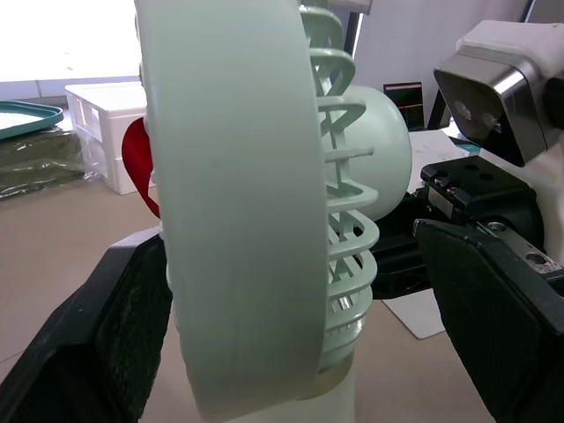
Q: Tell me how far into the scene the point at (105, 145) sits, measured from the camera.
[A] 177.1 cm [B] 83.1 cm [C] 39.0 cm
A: [C]
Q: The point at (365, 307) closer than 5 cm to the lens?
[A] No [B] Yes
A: [A]
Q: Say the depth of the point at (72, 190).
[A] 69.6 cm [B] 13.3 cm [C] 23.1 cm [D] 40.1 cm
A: [D]
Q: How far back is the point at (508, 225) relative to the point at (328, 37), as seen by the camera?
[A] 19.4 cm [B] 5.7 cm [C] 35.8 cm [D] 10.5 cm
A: [B]
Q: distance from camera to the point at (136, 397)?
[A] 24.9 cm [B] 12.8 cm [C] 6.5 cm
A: [C]
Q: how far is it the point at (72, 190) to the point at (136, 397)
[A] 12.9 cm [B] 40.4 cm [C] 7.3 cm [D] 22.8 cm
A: [B]
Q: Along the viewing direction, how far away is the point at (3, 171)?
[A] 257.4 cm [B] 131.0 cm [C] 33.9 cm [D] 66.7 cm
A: [C]
